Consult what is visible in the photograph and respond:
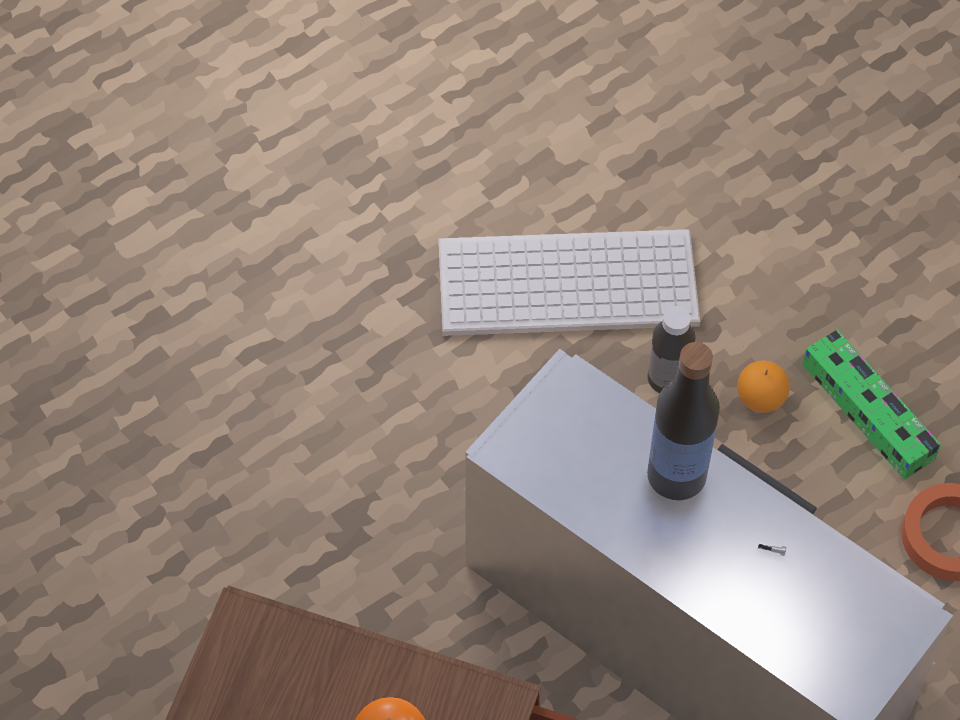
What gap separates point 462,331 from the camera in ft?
8.798

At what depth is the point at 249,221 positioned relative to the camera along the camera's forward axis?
2772 mm

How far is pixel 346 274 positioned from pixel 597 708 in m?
0.618

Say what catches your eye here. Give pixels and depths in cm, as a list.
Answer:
- bottle (668,346): 256.7 cm
- box (871,404): 260.2 cm

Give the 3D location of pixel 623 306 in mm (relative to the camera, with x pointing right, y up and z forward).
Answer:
(168, 63, 2692)

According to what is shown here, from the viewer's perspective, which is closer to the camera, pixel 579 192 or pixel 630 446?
pixel 630 446

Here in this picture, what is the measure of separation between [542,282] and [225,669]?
0.728m

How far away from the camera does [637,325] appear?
2.688m

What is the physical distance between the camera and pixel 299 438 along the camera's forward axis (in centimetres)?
262.0

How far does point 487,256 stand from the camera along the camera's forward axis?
107.36 inches

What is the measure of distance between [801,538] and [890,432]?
0.354 m

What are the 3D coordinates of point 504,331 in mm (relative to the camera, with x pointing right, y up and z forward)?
(29, 33, 2686)

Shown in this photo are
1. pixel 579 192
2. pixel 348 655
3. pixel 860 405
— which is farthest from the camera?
pixel 579 192

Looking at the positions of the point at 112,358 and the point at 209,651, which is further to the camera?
the point at 112,358

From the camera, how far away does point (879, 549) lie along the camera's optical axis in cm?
255.1

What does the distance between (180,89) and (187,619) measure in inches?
28.44

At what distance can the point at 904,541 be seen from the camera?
2548 mm

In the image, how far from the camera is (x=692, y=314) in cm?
269.0
